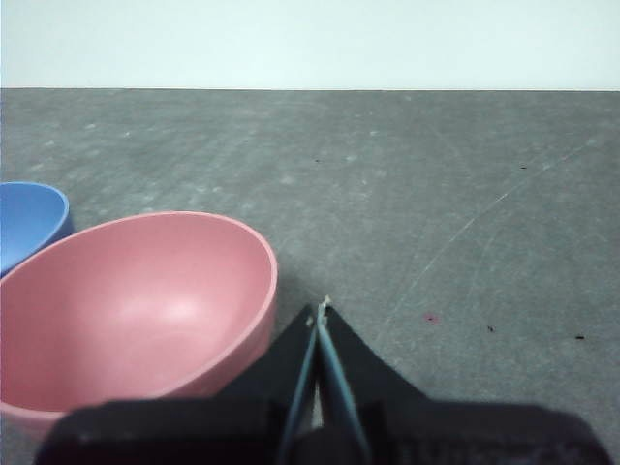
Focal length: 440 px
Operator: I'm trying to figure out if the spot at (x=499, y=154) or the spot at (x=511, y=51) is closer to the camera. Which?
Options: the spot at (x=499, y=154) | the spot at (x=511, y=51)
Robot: the spot at (x=499, y=154)
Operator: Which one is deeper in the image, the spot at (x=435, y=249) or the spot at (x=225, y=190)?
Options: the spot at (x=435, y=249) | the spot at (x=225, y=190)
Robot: the spot at (x=225, y=190)
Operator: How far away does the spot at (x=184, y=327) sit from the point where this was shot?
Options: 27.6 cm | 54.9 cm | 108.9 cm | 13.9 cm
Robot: 27.6 cm
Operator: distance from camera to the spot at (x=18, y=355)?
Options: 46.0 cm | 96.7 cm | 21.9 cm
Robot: 21.9 cm
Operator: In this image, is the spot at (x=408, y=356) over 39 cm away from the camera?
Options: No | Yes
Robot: No
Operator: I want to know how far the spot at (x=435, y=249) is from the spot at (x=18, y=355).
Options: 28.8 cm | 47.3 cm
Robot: 28.8 cm
